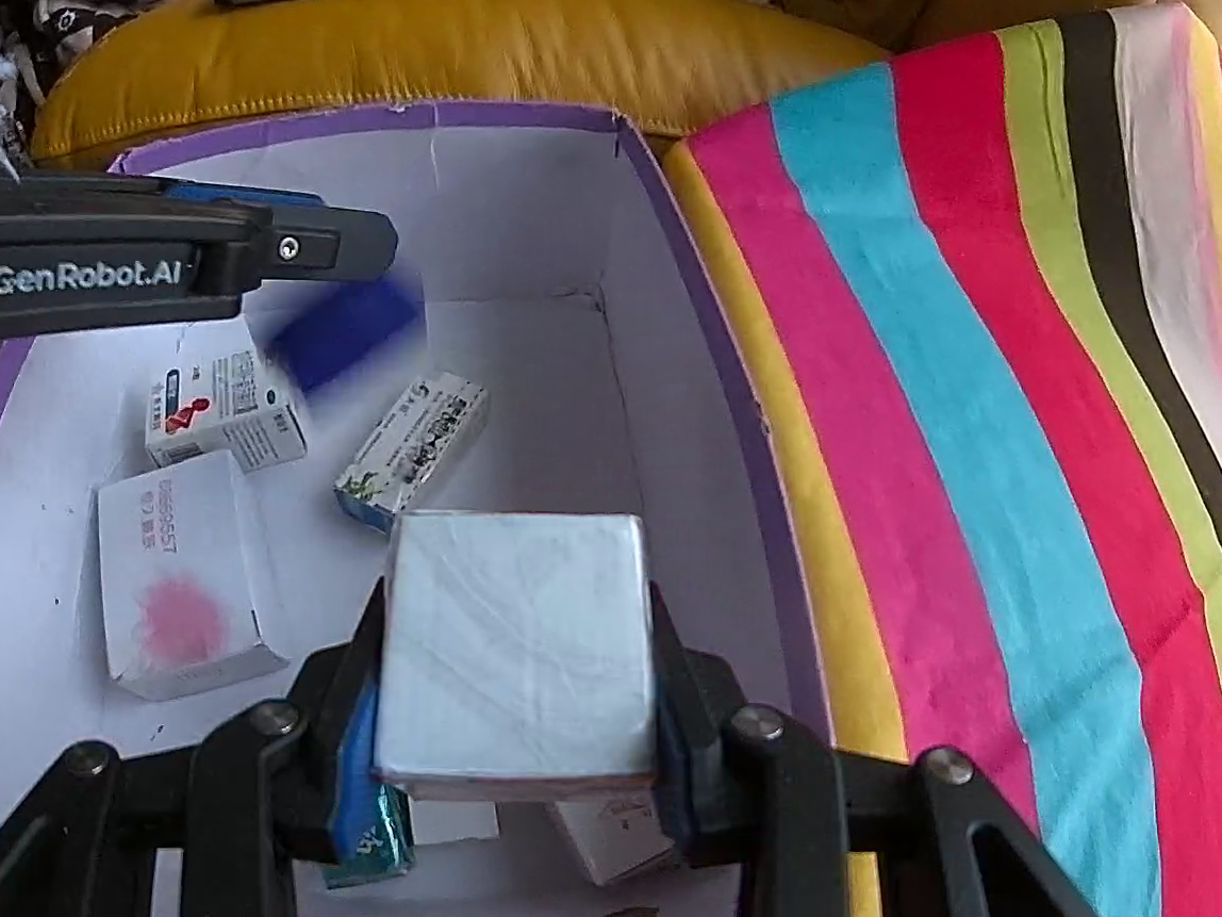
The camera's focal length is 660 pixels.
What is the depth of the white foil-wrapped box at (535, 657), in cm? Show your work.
Actual span ≈ 3.9 cm
Edges: (383, 653), (653, 661)
Span in the image = √((653 − 383)² + (661 − 653)²) = 270 px
Depth = focal length × actual span ÷ span in the image = 660 × 3.9 ÷ 270 = 9.5 cm
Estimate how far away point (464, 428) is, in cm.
28.2
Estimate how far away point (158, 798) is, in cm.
6.5
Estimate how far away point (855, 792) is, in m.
0.07
